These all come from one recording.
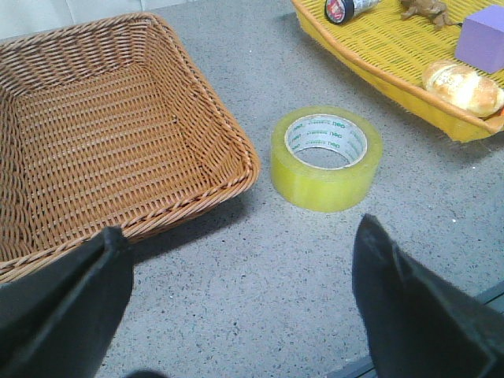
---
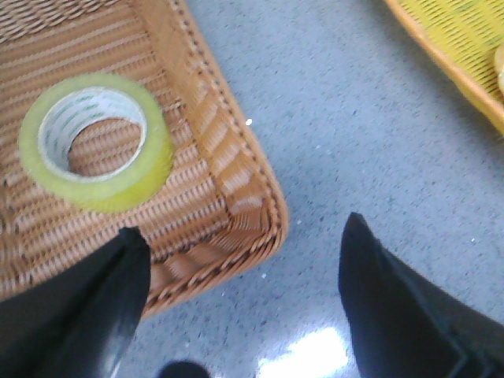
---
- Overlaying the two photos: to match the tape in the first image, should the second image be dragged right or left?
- Right
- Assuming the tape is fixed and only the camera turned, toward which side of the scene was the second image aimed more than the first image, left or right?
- Right
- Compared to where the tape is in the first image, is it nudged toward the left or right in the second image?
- Left
